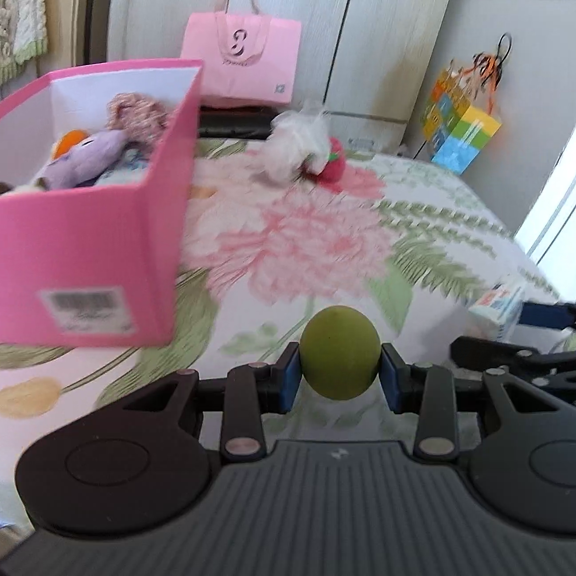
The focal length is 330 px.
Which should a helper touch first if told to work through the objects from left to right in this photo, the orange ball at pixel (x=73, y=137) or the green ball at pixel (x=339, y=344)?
the orange ball
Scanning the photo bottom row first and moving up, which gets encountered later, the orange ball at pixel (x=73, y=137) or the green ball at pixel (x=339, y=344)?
the orange ball
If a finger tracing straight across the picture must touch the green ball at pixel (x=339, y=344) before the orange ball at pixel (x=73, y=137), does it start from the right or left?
right
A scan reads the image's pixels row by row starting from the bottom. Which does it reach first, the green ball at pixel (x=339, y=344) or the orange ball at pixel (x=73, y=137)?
the green ball
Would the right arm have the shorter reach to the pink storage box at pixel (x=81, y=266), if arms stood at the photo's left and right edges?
no
